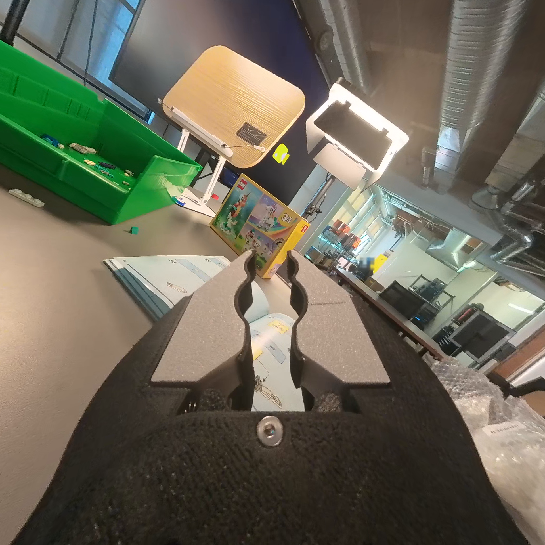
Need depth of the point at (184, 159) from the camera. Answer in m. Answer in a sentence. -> The point at (184, 159) is at a depth of 0.497 m.
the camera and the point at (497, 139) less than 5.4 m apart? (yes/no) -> yes
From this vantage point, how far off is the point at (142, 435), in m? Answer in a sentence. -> Measured from the camera, the point at (142, 435) is 0.050 m away.
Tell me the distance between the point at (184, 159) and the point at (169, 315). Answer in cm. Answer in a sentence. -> Going straight from the point at (184, 159) to the point at (169, 315) covers 51.0 cm.
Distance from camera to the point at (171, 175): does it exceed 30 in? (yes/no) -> no
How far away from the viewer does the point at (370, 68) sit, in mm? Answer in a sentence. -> The point at (370, 68) appears at a camera distance of 3097 mm.
